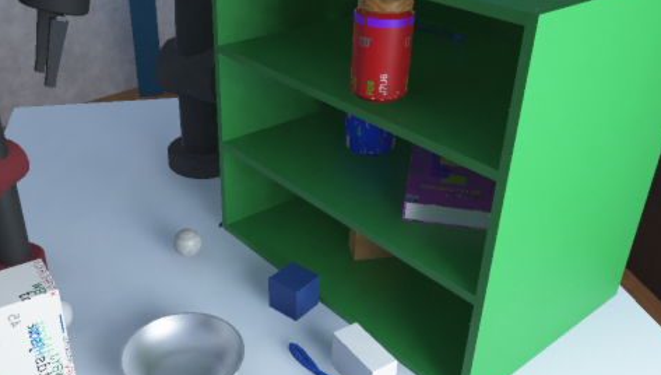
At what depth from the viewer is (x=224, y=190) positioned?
97.7cm

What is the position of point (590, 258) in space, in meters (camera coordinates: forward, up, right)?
(0.797, -0.082, 0.300)

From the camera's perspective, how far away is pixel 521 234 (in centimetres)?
65.0

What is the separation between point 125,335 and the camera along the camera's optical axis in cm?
80.4

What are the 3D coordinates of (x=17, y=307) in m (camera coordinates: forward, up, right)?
(0.658, -0.118, -0.310)

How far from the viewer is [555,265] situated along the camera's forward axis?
735mm

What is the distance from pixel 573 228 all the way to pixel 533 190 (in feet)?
0.423

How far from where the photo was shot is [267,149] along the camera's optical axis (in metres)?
0.923

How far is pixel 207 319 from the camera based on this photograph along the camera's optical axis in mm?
791

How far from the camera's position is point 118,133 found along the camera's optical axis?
1.290m

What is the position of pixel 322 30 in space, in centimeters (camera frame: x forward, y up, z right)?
(94.5, 21.9, -1.2)

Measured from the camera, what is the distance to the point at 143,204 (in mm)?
1065

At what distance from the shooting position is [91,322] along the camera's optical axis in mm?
820
